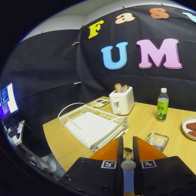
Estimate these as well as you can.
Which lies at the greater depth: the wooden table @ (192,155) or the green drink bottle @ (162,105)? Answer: the green drink bottle
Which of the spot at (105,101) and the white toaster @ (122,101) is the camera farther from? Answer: The spot at (105,101), it's more distant.
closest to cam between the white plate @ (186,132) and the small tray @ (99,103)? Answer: Looks like the white plate.
